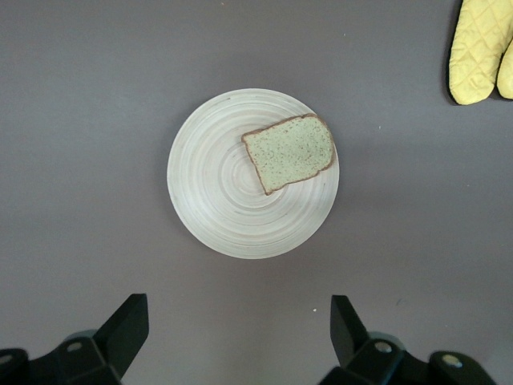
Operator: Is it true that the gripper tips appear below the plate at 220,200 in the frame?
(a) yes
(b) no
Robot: a
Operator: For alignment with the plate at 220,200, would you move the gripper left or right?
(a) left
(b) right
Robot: a
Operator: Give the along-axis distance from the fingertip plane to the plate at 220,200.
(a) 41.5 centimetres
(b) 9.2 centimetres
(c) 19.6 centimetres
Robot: a
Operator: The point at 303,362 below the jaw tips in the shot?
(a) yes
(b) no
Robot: a
